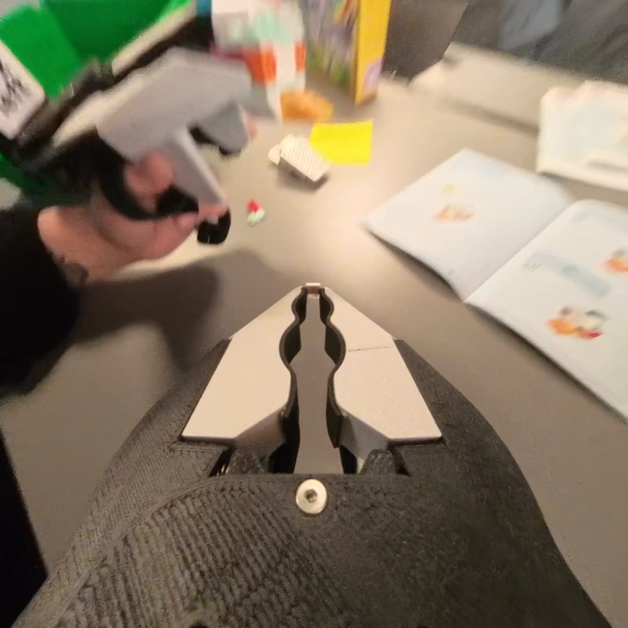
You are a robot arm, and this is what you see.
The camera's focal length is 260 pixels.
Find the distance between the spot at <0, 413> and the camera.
around 19.2 cm

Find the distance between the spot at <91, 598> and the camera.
around 3.9 cm

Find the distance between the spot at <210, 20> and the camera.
around 10.3 cm

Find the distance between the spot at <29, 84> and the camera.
around 15.3 cm

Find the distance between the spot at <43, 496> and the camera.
around 16.5 cm

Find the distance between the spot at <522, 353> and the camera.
around 19.2 cm

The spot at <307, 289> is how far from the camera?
around 15.3 cm

